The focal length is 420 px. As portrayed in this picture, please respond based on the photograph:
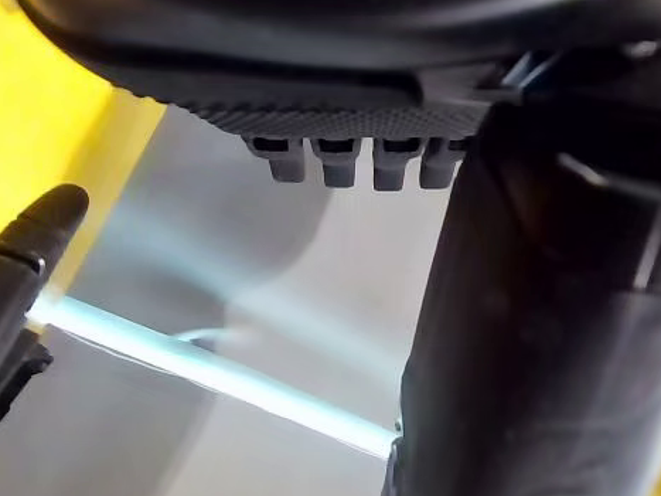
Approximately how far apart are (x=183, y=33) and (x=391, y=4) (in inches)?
0.99

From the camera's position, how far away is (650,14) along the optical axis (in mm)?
44

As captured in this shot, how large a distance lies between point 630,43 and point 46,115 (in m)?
0.30

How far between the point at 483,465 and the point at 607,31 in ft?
0.18

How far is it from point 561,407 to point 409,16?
1.87 inches

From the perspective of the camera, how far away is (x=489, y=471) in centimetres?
5.3

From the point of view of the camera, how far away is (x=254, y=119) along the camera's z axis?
7.5 cm

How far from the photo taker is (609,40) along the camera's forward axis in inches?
1.82

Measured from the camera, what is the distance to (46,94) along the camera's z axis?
258 millimetres

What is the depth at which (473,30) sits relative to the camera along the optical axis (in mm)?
47

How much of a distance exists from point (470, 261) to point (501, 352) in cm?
1.1

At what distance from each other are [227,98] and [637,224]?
2.22 inches

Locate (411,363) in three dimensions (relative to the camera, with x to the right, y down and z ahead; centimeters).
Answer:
(1.3, 1.8, 6.6)

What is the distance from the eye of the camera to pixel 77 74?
0.26m

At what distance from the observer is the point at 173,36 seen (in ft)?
0.17

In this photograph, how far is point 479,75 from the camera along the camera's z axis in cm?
5.3

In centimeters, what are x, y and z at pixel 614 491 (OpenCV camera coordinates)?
(3.3, 2.9, 4.8)

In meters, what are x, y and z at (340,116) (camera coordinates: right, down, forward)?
(0.002, -0.022, 0.070)
